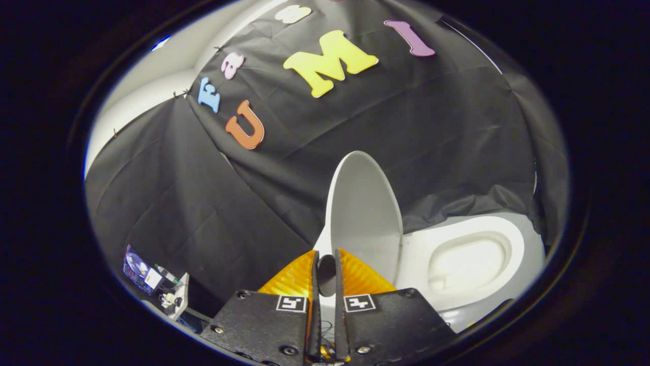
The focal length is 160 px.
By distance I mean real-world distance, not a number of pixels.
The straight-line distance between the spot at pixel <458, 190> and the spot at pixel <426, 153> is 415 mm.
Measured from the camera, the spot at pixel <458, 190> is 859 mm away.
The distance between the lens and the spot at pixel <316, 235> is 1297 mm.
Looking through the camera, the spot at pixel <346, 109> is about 760 mm away.
